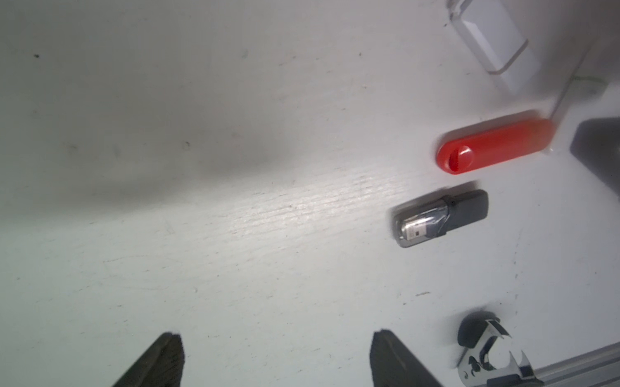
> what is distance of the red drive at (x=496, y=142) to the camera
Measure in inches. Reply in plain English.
Seen from the camera, the red drive at (x=496, y=142) lies at a depth of 6.1 inches.
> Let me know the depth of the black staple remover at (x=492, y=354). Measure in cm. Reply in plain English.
The camera is separated from the black staple remover at (x=492, y=354) by 20.6 centimeters.
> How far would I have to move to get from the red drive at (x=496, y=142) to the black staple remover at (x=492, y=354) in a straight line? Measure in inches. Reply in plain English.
The direct distance between the red drive at (x=496, y=142) and the black staple remover at (x=492, y=354) works out to 5.5 inches.
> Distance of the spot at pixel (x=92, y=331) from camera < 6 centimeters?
nope
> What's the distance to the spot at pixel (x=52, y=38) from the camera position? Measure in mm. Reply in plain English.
The z-distance from the camera to the spot at pixel (x=52, y=38) is 95 millimeters.
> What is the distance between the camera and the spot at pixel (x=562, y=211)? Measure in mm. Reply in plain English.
The depth of the spot at pixel (x=562, y=211) is 198 millimeters.
